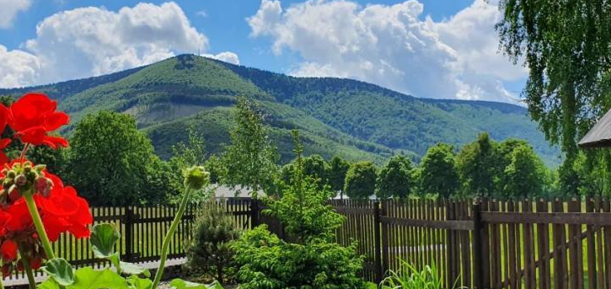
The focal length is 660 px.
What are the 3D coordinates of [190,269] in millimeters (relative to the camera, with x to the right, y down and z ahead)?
(-1924, 2080, 10897)

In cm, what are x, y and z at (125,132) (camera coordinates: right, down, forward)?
(-1532, -100, 5505)

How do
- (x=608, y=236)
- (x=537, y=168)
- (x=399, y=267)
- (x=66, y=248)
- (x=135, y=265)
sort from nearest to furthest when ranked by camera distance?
(x=135, y=265)
(x=608, y=236)
(x=399, y=267)
(x=66, y=248)
(x=537, y=168)

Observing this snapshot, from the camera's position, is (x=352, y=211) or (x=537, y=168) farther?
(x=537, y=168)

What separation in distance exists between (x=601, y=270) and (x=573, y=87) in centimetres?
676

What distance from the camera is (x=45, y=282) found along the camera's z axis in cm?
98

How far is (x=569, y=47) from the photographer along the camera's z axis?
11.6 metres

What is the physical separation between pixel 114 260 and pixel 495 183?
7437cm

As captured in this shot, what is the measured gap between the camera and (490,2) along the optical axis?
12.6 metres

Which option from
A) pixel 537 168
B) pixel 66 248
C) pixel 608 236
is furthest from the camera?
pixel 537 168

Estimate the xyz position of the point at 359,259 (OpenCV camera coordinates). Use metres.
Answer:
(0.63, 1.40, 8.16)

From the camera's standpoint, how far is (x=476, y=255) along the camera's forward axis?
6.75 m

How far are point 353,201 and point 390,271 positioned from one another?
1475 millimetres

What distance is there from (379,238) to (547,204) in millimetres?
2743

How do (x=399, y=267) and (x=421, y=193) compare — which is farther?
(x=421, y=193)

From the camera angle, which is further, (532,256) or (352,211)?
(352,211)

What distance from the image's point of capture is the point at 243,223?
12.4 m

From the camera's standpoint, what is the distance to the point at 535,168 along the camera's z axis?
7171 centimetres

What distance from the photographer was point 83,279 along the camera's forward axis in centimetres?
92

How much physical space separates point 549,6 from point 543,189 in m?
76.7

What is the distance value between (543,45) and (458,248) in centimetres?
648

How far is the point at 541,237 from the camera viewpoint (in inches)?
242

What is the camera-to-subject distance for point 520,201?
21.1 ft
